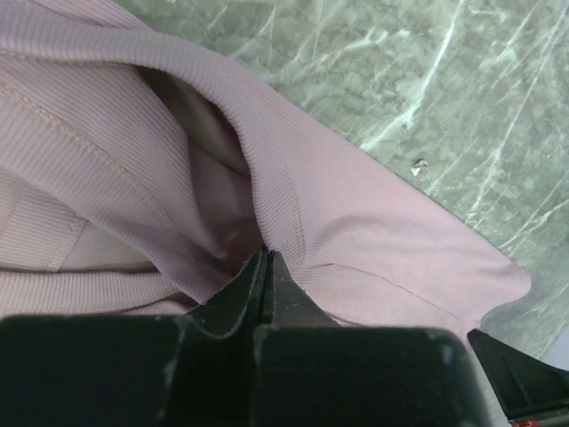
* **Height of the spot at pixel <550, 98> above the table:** 0.0 inches
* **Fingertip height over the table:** 1.7 inches
